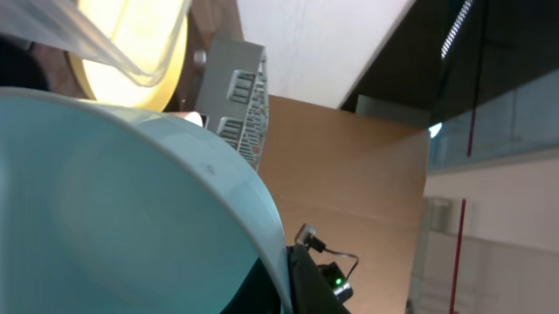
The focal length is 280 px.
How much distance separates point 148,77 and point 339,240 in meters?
1.094

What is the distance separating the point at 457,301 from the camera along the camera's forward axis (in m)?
2.583

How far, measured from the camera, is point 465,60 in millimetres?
775

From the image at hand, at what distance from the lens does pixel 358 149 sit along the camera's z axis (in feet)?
3.832

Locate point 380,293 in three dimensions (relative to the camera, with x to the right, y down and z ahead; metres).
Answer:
(0.390, 0.536, 1.110)

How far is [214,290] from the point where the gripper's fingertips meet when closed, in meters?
0.070

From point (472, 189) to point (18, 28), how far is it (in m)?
2.766

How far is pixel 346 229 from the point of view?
1140mm

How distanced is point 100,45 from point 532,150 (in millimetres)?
2314

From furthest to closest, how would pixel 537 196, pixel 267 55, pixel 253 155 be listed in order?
pixel 537 196 → pixel 253 155 → pixel 267 55

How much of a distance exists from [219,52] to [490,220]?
2.470 m

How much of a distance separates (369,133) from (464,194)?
1.752 m

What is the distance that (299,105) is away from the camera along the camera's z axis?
3.870 ft

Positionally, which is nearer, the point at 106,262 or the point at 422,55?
the point at 106,262

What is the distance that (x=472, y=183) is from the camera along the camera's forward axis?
7.513 ft

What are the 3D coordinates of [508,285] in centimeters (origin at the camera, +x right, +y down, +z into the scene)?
(167.4, 94.5, 206.7)

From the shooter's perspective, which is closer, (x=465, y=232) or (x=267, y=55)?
(x=267, y=55)

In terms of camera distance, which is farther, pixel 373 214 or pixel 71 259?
pixel 373 214

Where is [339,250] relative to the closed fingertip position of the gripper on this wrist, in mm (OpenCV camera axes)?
(232, 339, 1037)

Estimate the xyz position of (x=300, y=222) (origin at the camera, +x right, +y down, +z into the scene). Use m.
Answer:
(0.074, 0.260, 1.133)

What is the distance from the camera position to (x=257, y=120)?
0.920m

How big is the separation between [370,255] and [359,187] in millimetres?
274

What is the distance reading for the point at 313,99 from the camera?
116.9cm

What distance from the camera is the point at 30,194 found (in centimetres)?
11.5

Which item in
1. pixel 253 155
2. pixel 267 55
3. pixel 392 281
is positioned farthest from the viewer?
pixel 392 281

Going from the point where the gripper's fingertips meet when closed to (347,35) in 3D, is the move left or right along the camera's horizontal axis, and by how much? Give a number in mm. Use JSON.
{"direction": "right", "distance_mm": 167}

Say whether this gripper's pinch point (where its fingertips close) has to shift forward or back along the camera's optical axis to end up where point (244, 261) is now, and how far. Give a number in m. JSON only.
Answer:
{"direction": "forward", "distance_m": 0.040}
